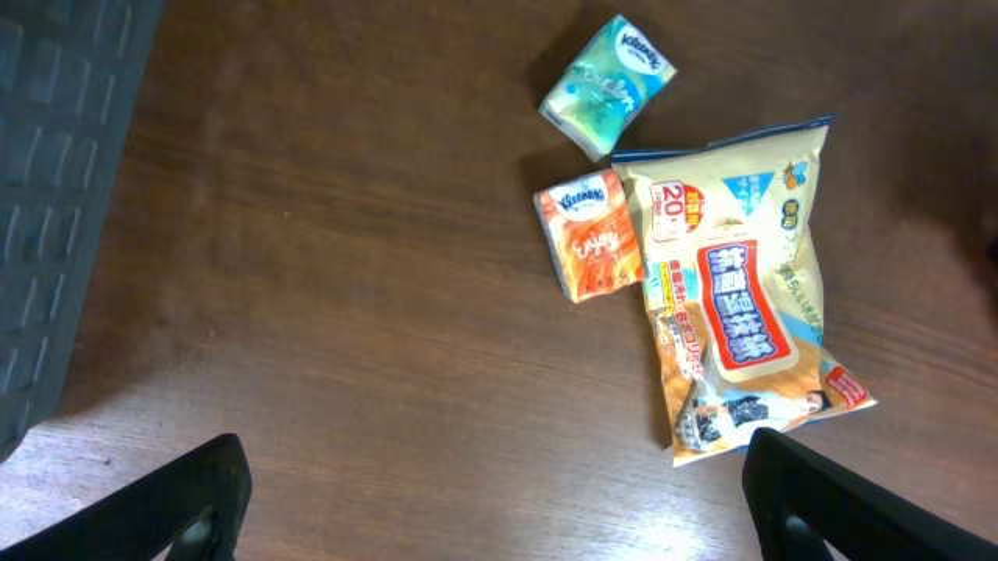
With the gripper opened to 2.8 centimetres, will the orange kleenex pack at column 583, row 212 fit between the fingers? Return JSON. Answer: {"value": false}
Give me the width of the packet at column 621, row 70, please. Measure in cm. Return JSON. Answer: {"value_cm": 5.0}
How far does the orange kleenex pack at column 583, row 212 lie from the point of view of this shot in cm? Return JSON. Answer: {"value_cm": 31.9}
